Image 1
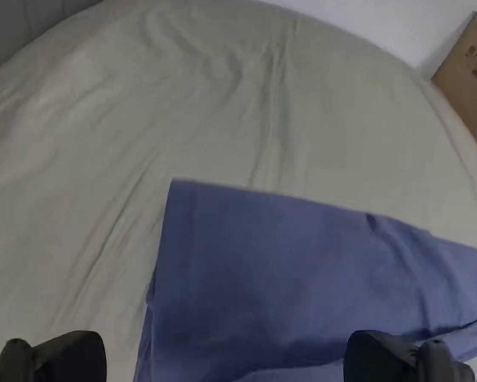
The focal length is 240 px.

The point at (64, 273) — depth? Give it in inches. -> 5.5 inches
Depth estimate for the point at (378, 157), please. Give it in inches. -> 12.0 inches
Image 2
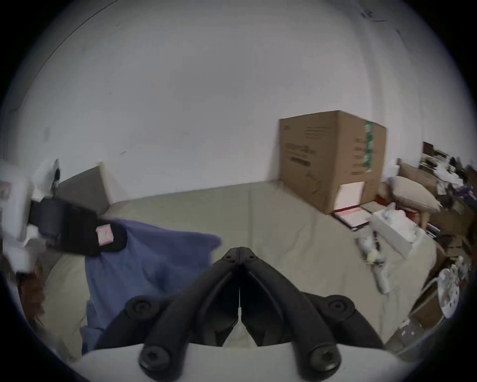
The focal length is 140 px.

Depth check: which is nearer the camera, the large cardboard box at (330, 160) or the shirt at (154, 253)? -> the shirt
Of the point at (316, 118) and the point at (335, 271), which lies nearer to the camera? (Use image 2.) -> the point at (335, 271)
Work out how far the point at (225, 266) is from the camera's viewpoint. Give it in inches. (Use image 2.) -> 3.2 inches
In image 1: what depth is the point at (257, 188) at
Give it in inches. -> 8.6 inches
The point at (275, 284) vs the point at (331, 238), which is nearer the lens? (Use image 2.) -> the point at (275, 284)
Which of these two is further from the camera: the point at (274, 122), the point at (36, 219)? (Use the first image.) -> the point at (274, 122)
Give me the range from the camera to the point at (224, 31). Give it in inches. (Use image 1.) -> 17.5 inches
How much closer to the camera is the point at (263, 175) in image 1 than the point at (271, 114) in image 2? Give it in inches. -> 28.2 inches
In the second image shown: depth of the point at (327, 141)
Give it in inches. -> 21.5 inches
